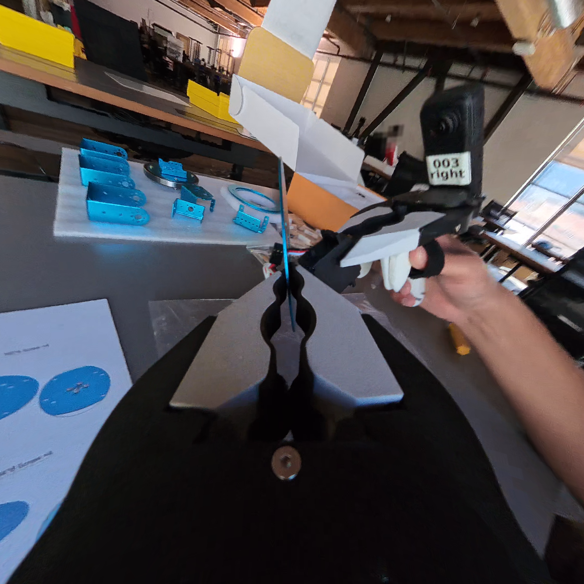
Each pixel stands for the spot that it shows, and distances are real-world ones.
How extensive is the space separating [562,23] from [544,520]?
16.951 ft

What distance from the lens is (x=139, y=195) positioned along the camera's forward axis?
0.352 metres

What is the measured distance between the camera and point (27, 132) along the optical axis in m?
1.875

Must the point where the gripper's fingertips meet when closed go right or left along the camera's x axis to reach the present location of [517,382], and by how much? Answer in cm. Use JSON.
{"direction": "right", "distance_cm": 24.8}

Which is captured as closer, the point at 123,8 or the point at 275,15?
the point at 275,15

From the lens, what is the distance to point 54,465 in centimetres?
13.5

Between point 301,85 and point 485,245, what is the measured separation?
12.601 ft

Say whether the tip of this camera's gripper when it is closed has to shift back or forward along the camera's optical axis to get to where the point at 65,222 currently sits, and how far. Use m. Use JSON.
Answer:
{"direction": "forward", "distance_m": 0.127}

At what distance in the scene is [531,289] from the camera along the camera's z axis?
180.4cm

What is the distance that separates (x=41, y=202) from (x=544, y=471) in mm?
654

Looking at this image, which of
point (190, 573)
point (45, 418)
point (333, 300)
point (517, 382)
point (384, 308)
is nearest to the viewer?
point (190, 573)

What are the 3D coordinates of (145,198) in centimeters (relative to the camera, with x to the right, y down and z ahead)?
(-21.3, -13.6, 35.7)

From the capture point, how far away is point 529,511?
222 mm

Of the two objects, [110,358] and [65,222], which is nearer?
[110,358]

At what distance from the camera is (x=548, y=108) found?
4.466 meters

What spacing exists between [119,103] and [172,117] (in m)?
0.171

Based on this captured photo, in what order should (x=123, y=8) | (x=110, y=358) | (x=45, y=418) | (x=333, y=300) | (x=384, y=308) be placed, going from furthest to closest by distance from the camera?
(x=123, y=8)
(x=384, y=308)
(x=110, y=358)
(x=45, y=418)
(x=333, y=300)

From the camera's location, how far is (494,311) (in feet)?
0.811

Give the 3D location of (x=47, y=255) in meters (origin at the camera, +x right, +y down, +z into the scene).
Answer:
(-0.241, -0.037, 0.242)

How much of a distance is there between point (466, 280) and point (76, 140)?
3058 mm

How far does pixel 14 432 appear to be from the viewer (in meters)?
0.139

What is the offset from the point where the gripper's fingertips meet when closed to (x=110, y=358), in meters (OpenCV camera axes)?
(-0.140, 0.066, 0.036)

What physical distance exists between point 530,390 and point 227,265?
1.250 feet

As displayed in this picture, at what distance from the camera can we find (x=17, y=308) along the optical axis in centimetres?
19.2

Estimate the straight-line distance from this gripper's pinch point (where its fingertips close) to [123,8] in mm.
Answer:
8114

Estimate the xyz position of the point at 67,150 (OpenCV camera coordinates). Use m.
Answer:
(-0.381, -0.240, 0.416)

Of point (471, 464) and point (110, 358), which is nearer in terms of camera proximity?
point (471, 464)
